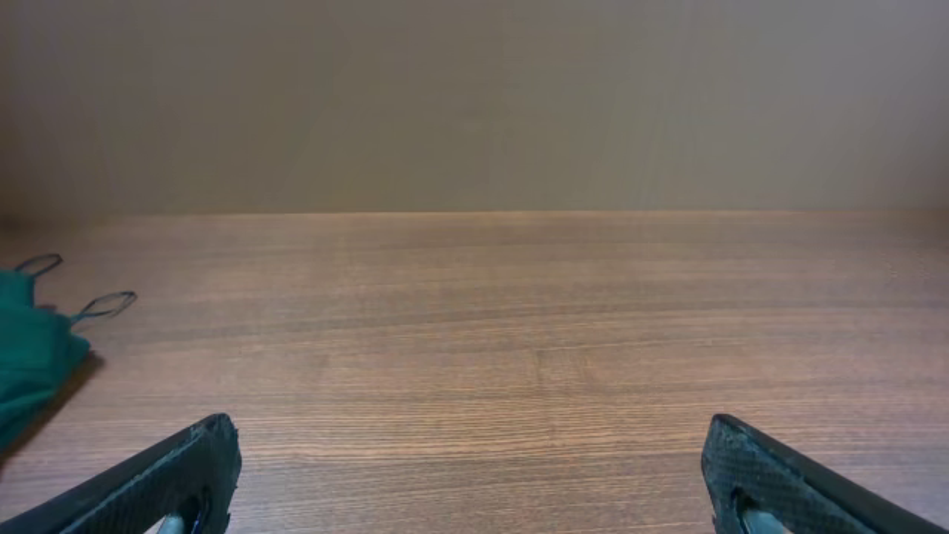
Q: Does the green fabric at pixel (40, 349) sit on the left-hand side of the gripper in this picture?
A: yes
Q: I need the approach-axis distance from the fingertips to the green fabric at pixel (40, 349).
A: about 19.8 cm
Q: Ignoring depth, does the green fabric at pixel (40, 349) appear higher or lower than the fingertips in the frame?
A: higher
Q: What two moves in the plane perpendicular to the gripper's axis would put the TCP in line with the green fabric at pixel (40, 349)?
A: left 29.9 cm; down 12.2 cm
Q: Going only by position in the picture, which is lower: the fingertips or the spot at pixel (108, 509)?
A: the spot at pixel (108, 509)
